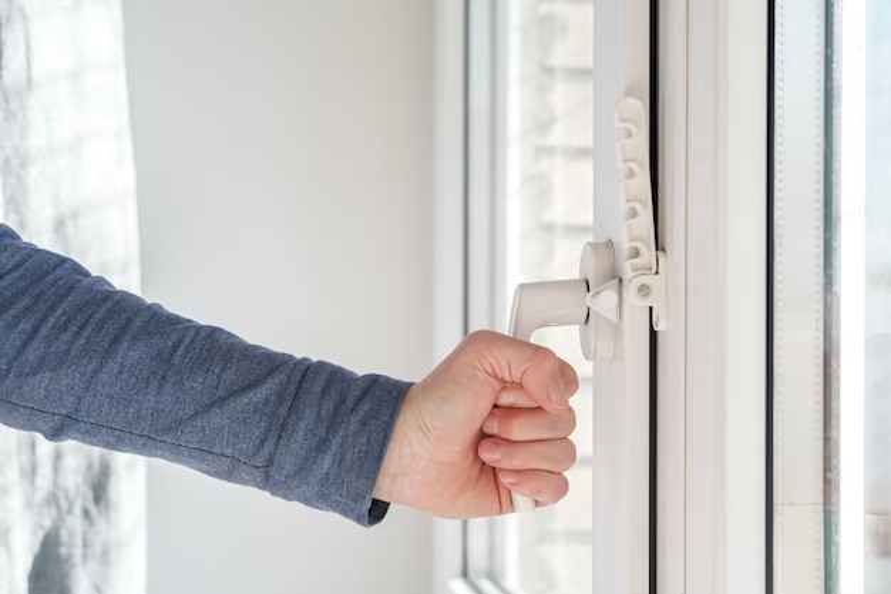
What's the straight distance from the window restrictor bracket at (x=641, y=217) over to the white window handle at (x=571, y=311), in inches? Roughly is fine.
Approximately 3 in.

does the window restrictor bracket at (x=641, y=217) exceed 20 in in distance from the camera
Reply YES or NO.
YES.

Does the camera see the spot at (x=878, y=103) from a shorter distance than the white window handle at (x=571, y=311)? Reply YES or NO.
YES.

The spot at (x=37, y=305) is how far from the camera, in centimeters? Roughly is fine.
Approximately 81 cm.

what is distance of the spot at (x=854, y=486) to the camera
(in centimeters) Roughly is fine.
Approximately 67 cm.

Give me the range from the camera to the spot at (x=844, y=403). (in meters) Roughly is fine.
Approximately 0.68 m.

